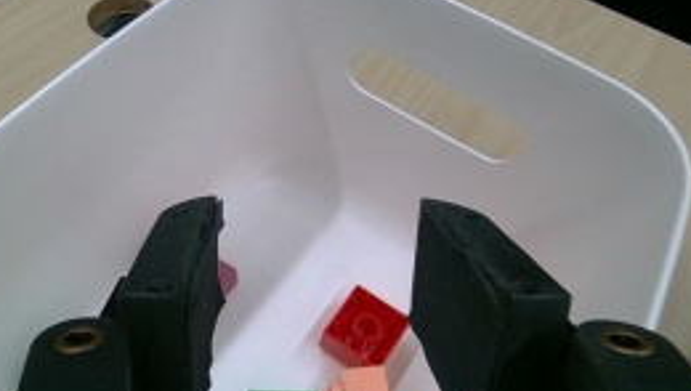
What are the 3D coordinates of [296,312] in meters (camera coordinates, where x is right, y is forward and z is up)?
(-0.026, 0.298, -0.061)

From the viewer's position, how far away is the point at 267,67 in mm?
273

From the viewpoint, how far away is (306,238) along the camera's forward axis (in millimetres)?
324

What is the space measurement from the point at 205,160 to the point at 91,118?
93mm

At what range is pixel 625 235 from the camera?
0.702ft

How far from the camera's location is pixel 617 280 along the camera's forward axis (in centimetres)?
20.0

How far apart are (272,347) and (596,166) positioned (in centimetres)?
16.6

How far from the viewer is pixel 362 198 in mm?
328

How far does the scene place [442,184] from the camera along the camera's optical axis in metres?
0.290

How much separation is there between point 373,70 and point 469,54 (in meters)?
0.186

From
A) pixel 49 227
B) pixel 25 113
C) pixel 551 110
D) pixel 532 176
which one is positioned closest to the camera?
pixel 25 113

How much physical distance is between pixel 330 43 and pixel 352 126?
0.047 m

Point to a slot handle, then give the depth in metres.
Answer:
(431, 102), 0.406 metres

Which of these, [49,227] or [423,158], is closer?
[49,227]

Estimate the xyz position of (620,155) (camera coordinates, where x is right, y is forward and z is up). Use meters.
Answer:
(0.098, 0.222, 0.014)

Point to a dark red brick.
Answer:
(224, 285)

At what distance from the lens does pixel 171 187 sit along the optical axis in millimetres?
270

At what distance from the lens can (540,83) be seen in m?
0.226

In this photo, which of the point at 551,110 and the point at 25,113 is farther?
the point at 551,110
